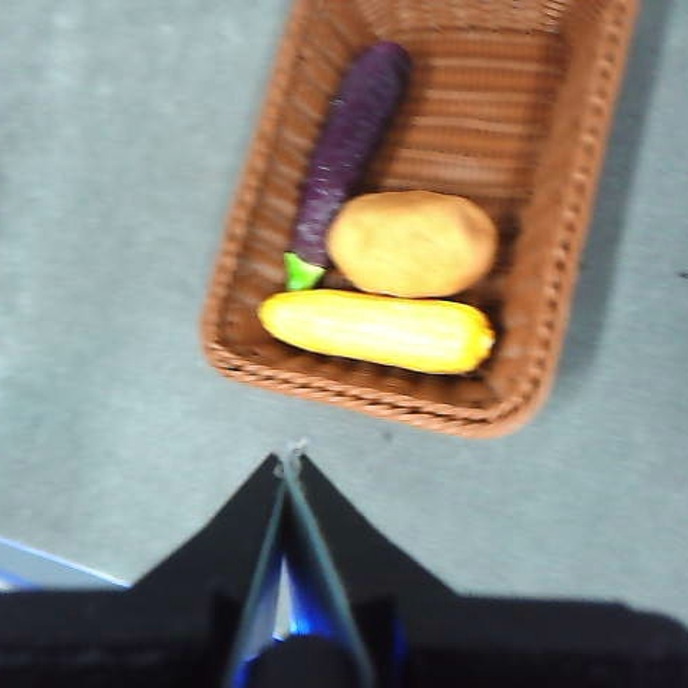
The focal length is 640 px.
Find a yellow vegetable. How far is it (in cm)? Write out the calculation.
Location: (377, 330)
Edge pixels: (259, 319), (493, 343)
Apparent size = sqrt((493 - 259)^2 + (343 - 319)^2) = 235 px
Real size: about 13.2 cm
Depth = focal length * real size / apparent size = 640 * 13.2 / 235 = 35.9 cm
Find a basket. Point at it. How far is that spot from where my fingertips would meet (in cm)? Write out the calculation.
Where the fingertips would meet: at (294, 466), depth: about 13.4 cm
Basket: at (556, 274), depth: about 31.9 cm
Forward = object depth - fingertip depth = 31.9 - 13.4 = 18.5 cm
Right of the fingertips: about 12.9 cm
Down from the fingertips: about -5.9 cm
Distance = sqrt(forward^2 + right^2 + down^2) = sqrt(18.5^2 + 12.9^2 + (-5.9)^2) = 23.3 cm
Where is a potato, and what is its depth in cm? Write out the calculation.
Location: (413, 244)
Edge pixels: (326, 244), (498, 244)
Apparent size = 498 - 326 = 172 px
Real size: about 9.3 cm
Depth = focal length * real size / apparent size = 640 * 9.3 / 172 = 34.6 cm
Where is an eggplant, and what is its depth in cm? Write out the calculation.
Location: (344, 129)
Edge pixels: (297, 256), (392, 44)
Apparent size = sqrt((392 - 297)^2 + (256 - 44)^2) = 232 px
Real size: about 13.9 cm
Depth = focal length * real size / apparent size = 640 * 13.9 / 232 = 38.3 cm
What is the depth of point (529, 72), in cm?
39.9
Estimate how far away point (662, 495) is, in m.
0.338
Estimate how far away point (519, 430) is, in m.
0.367
